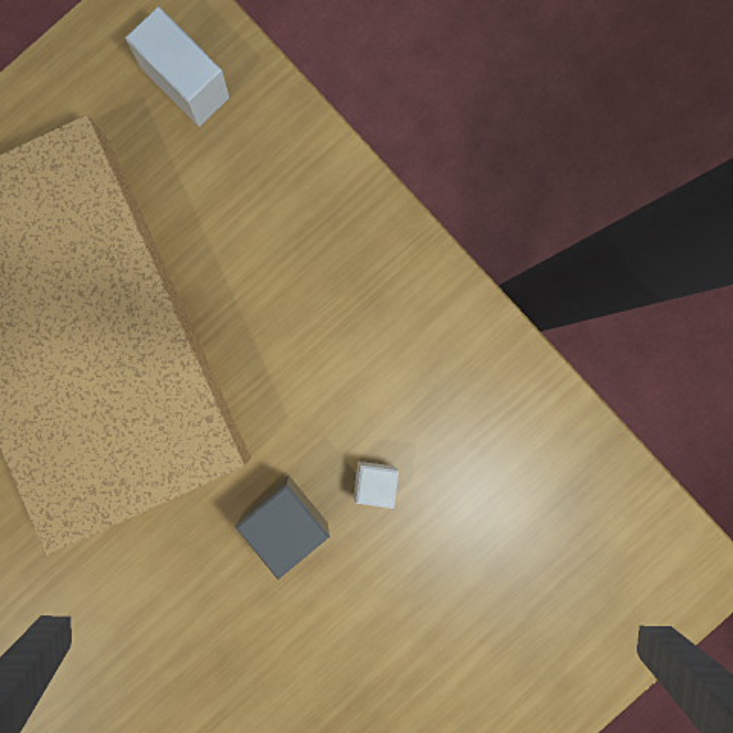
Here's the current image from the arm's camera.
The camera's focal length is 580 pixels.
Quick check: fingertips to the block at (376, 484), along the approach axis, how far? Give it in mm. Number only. 226
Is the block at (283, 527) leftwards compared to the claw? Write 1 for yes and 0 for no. 1
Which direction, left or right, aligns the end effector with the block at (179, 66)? left
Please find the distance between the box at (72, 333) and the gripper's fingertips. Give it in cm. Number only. 27.1
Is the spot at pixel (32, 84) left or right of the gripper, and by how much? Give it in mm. 187 to the left
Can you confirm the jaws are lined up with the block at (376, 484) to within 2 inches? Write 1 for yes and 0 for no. 0
